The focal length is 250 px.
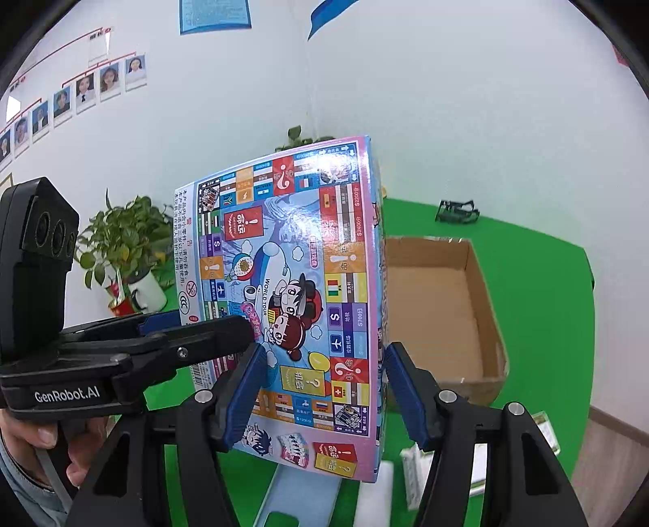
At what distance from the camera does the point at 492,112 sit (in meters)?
0.56

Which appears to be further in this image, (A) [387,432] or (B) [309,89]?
(B) [309,89]

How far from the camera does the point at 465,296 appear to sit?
44.6 centimetres

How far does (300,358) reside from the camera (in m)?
0.12

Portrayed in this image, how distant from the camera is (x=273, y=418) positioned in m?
0.13

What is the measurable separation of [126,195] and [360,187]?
1.22m

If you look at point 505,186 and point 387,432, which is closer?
point 387,432

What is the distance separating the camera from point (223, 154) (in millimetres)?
1055

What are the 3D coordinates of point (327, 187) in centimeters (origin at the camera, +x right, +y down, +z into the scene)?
(0.3, -4.1, 10.9)

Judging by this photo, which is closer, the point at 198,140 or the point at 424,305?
the point at 424,305

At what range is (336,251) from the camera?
0.365ft

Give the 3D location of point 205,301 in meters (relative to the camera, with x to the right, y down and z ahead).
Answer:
(-0.072, 0.015, 0.145)

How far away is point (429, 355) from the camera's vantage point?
0.36m

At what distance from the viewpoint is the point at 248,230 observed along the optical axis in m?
0.13

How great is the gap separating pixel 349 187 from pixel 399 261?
1.627 feet

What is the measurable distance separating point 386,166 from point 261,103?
0.72m

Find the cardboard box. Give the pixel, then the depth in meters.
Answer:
[483, 300], 0.372 meters

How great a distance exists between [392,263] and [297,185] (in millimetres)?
500
